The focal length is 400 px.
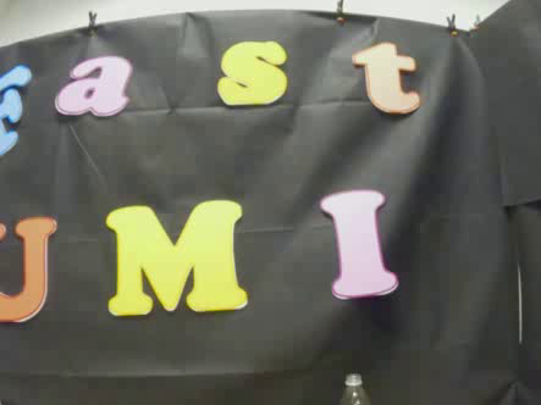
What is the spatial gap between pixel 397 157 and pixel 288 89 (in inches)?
14.70

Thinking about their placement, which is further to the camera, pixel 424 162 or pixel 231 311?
pixel 424 162

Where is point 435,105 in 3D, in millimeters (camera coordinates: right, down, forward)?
(462, -340, 1049)

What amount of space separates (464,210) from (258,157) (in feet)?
1.894

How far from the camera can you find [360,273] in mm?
924

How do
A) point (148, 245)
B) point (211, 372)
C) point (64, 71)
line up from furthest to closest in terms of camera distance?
point (64, 71)
point (148, 245)
point (211, 372)

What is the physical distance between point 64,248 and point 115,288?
0.188m

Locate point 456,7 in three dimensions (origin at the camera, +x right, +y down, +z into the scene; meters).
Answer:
(0.660, -0.909, 1.237)

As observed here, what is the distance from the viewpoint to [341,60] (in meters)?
1.109

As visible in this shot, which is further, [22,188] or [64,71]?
[64,71]

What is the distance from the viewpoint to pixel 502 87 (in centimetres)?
100.3

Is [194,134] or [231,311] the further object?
[194,134]

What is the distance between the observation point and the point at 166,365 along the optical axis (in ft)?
2.793

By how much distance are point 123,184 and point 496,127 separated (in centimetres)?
106.9

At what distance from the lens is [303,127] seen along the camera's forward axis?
41.28 inches

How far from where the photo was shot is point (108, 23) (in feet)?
3.563

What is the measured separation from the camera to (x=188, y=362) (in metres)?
0.857

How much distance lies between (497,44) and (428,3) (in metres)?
0.394

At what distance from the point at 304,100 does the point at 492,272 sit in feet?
2.456

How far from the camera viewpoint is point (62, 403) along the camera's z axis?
0.786 metres

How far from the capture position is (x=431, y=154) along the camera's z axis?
40.00 inches

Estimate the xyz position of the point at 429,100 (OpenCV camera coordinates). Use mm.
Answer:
(449, -360, 1064)

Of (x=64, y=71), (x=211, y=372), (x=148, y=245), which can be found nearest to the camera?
(x=211, y=372)
